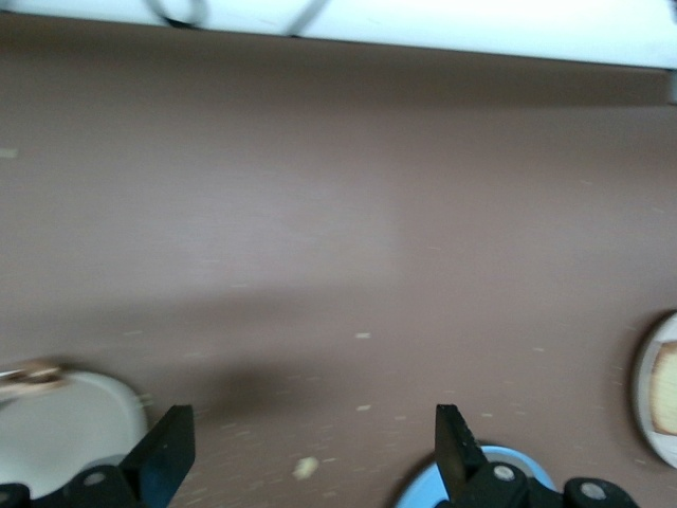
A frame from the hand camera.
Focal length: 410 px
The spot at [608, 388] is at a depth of 47.0 centimeters.
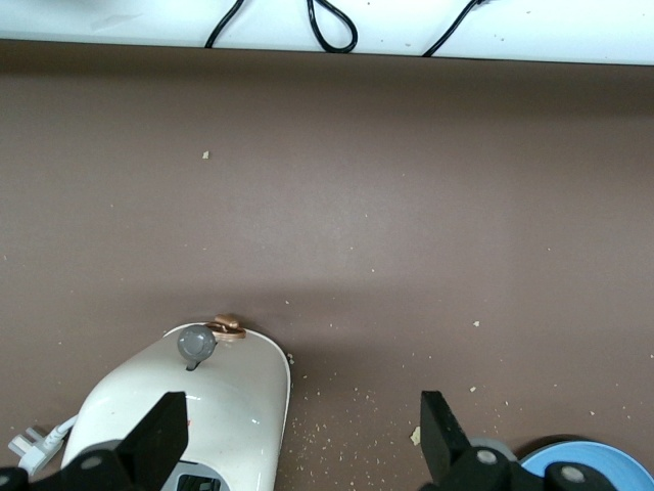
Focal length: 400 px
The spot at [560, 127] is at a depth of 42.6 centimeters.
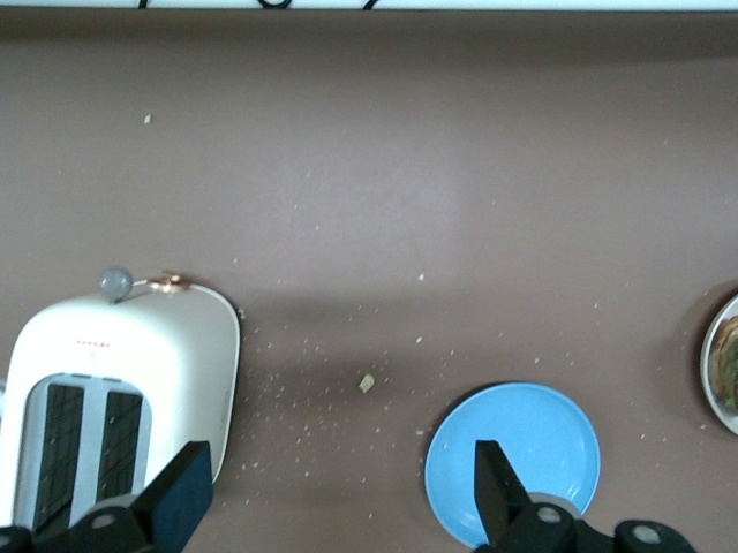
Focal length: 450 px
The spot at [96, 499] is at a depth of 32.6 centimeters.
